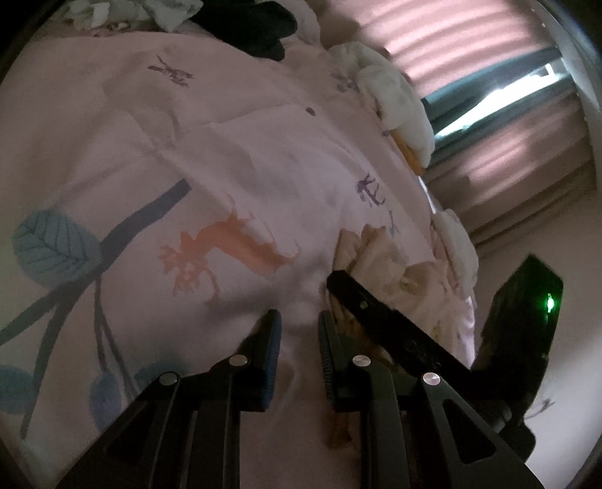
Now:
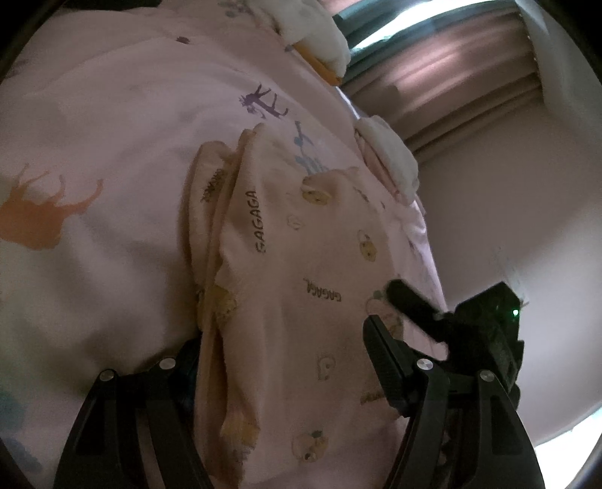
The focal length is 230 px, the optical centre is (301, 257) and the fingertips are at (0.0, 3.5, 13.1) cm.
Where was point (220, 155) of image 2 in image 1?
[354, 247]
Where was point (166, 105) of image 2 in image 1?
[315, 183]
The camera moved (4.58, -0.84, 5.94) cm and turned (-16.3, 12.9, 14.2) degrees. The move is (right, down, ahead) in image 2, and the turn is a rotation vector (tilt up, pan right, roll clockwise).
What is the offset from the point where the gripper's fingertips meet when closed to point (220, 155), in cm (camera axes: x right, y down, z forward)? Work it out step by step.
Match in image 1: (354, 247)
Lens distortion: too large to triangulate
Depth ≈ 13.5 cm
Right of the camera ≈ -5.4 cm
Down from the camera ≈ -6.7 cm
Offset = (right, down, depth) − fingertips = (-5.4, -6.7, 13.5) − (0.0, 3.5, 13.1) = (-5.4, -10.2, 0.4) cm
Is that point where the fingertips would close? no
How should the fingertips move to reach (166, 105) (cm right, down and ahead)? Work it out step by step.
Match in image 1: (315, 183)
Lens distortion: too large to triangulate
Depth ≈ 12.3 cm
Right of the camera ≈ -10.2 cm
Down from the camera ≈ -11.4 cm
Offset = (right, down, depth) − fingertips = (-10.2, -11.4, 12.3) − (0.0, 3.5, 13.1) = (-10.2, -14.9, -0.8) cm
Is that point where the fingertips would close? no
